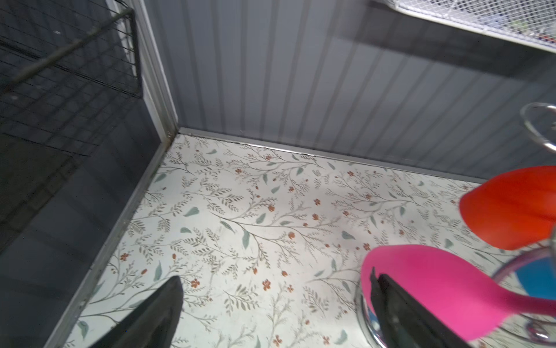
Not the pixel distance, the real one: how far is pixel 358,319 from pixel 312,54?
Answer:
approx 49 centimeters
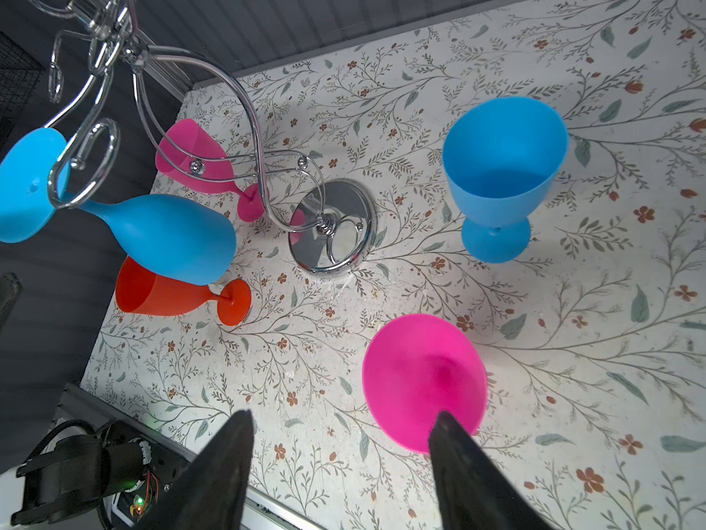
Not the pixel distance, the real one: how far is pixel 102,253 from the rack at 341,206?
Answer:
approx 61 centimeters
